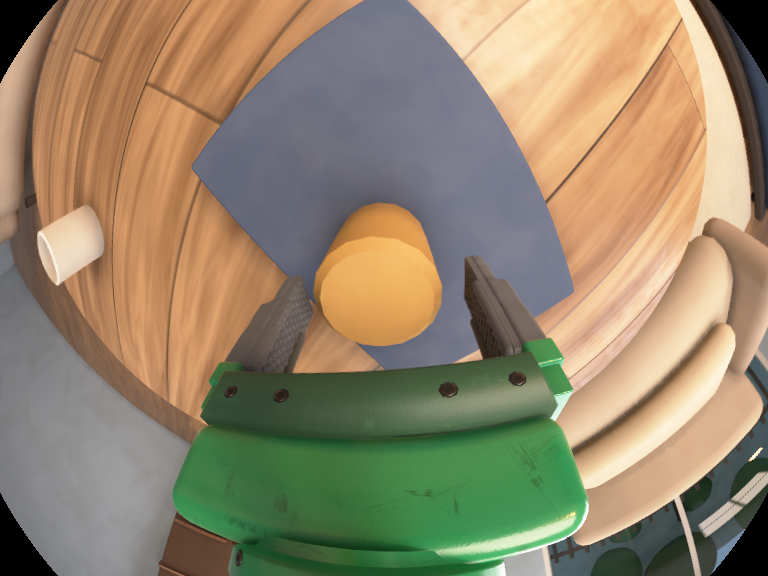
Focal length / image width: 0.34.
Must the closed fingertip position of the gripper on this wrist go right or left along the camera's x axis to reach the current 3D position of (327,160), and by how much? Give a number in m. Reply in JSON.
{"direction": "left", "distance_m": 0.041}

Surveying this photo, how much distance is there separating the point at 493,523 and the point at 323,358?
0.301 meters

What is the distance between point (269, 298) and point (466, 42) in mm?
311

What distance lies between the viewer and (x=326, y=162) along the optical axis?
0.561ft

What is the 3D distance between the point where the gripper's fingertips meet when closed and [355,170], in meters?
0.088

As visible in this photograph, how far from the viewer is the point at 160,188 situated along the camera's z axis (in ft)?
0.652

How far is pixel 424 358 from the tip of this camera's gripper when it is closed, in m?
0.142

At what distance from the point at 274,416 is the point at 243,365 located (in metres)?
0.041

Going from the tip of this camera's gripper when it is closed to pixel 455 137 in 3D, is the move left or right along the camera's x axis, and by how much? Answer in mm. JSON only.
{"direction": "right", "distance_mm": 50}

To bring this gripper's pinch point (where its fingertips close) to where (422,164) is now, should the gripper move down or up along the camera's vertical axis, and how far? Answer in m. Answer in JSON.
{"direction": "up", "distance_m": 0.087}

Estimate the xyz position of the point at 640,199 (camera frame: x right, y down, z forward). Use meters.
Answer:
(0.296, -0.102, 0.186)

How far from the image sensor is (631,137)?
0.154 meters

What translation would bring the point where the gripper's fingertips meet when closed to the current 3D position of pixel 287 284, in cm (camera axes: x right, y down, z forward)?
(-5.4, -0.1, -1.3)

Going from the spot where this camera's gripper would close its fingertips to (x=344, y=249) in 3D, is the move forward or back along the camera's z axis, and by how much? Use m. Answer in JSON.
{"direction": "back", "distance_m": 0.030}

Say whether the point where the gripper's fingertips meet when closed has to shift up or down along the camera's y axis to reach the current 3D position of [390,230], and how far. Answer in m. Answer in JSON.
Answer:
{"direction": "up", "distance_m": 0.029}

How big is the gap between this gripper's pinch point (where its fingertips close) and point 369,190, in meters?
0.076

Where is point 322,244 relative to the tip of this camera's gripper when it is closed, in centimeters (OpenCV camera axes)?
(-4.9, -3.4, 5.1)

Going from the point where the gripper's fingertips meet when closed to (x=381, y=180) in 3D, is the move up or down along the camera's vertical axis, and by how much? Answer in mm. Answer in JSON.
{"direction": "up", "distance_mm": 76}

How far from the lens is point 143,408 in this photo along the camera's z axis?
1.546 metres

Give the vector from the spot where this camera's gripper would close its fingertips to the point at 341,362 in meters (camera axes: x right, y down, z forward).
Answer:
(-0.053, 0.093, 0.160)
